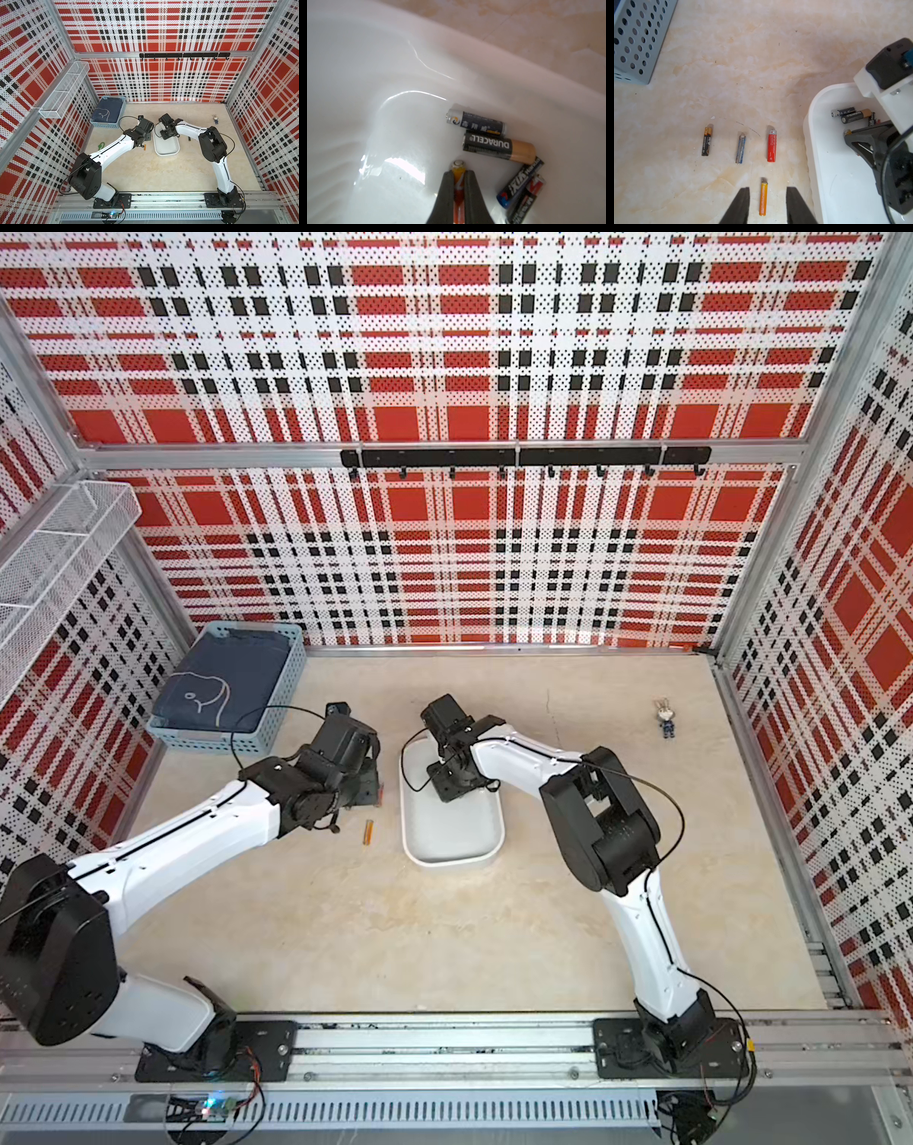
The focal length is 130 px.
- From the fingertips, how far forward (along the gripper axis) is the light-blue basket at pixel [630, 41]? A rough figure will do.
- 0.16 m
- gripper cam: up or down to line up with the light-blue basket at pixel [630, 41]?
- Up
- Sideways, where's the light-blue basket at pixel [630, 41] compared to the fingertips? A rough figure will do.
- 0.20 m left
